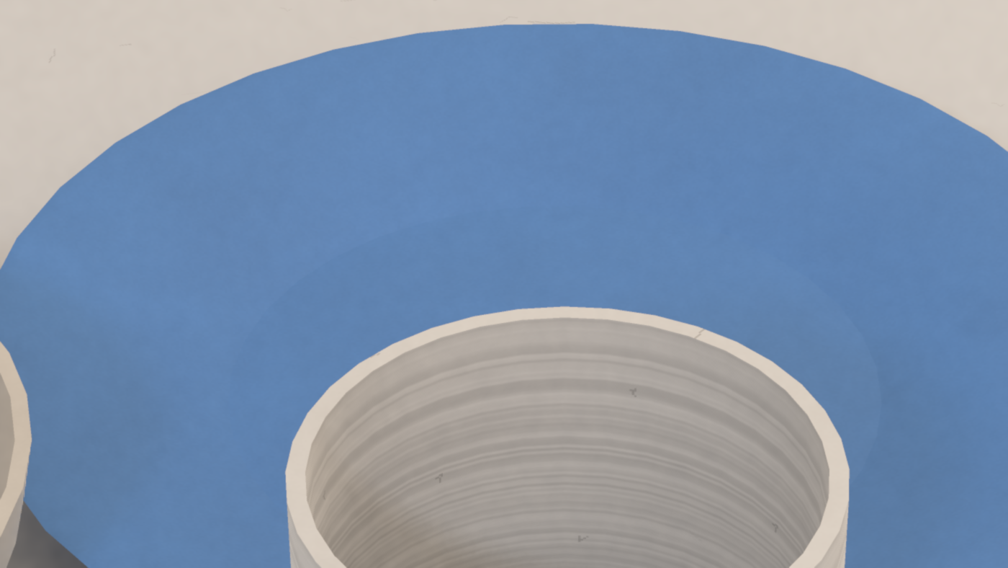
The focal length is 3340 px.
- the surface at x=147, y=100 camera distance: 80.5 cm
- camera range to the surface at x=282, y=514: 66.8 cm
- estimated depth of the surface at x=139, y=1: 84.4 cm
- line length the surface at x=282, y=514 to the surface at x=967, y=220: 17.0 cm
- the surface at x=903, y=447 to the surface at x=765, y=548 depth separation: 13.6 cm
